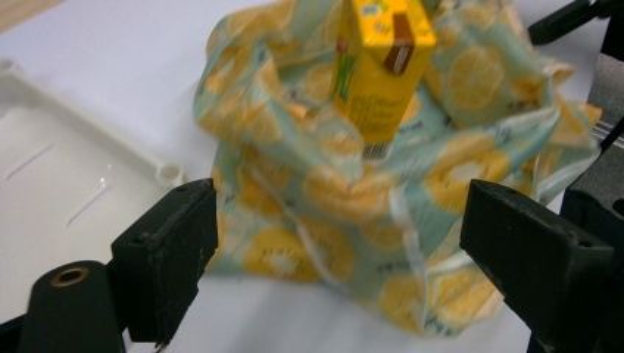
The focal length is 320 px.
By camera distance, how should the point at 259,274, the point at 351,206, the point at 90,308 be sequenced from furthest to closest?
the point at 259,274 → the point at 351,206 → the point at 90,308

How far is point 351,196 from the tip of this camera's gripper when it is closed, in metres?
0.04

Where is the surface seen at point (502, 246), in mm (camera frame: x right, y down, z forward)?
(47, 17, 78)

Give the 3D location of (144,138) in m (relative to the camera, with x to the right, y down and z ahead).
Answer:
(-0.132, -0.029, 0.253)

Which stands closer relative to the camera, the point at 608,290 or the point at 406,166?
the point at 608,290

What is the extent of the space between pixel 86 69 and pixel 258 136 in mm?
228

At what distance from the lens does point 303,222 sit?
0.19 m

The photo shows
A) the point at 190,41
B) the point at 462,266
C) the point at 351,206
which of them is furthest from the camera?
the point at 190,41

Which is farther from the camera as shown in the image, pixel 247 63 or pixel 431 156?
pixel 247 63

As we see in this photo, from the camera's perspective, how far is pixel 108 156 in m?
0.24

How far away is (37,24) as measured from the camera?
1.039ft

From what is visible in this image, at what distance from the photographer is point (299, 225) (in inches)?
7.58

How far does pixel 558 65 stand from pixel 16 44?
1.485 feet

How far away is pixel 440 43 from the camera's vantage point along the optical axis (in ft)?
0.86

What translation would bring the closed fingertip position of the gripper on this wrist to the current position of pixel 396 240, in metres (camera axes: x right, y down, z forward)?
(0.031, 0.025, 0.041)

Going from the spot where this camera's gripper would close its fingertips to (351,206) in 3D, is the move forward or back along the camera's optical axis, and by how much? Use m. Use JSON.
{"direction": "forward", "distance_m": 0.042}

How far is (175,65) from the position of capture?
29.6cm

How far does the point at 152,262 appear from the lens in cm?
6.1

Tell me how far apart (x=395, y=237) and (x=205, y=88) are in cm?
14.2

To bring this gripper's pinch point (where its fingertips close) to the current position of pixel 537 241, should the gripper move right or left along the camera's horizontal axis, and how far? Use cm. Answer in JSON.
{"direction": "right", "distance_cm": 3.8}

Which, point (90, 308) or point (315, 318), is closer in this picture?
point (90, 308)

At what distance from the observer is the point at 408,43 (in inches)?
6.50

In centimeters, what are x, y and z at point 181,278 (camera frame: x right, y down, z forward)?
(-2.9, 2.3, 7.2)

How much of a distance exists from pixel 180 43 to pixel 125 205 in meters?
0.18

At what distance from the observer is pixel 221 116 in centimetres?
18.1

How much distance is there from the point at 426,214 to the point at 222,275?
0.13 meters

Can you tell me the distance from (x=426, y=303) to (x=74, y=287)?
150 millimetres
